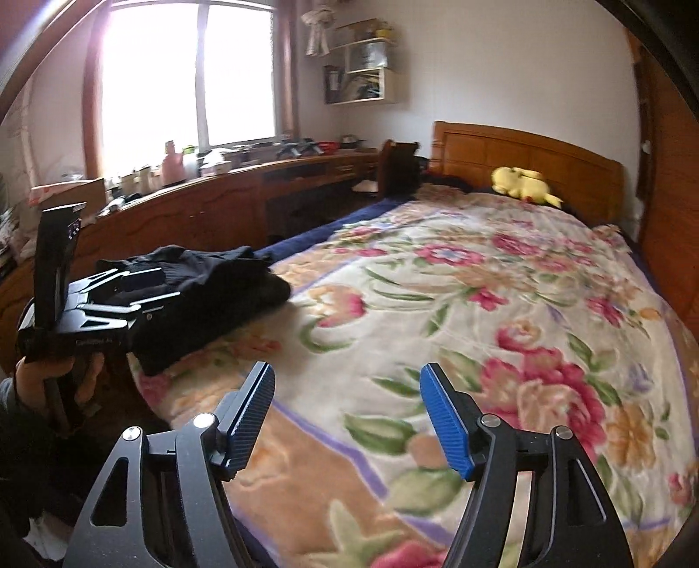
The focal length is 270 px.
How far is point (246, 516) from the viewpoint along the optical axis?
213 millimetres

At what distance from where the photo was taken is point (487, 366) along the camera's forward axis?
412mm

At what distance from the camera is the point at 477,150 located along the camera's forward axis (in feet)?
4.738

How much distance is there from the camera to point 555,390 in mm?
343

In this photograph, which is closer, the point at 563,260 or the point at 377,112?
the point at 563,260

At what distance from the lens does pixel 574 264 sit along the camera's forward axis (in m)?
0.727

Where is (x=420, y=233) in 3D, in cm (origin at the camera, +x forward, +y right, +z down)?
(93.6, 24.6, -22.9)

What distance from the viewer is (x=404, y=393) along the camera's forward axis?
38.1 centimetres

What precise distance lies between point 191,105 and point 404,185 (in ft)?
4.554

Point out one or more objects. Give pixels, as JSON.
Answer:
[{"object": "garment", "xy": [210, 297]}]

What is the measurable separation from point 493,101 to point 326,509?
2.066 meters

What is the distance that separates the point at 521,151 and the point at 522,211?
50.9 centimetres

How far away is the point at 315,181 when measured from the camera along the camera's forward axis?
1445mm

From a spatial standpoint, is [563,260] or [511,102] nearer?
[563,260]

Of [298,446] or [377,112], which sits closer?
[298,446]

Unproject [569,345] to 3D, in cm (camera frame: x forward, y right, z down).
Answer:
(42.0, 44.6, 9.8)

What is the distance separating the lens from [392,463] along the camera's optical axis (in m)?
0.285

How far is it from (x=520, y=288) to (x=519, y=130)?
136.7 centimetres
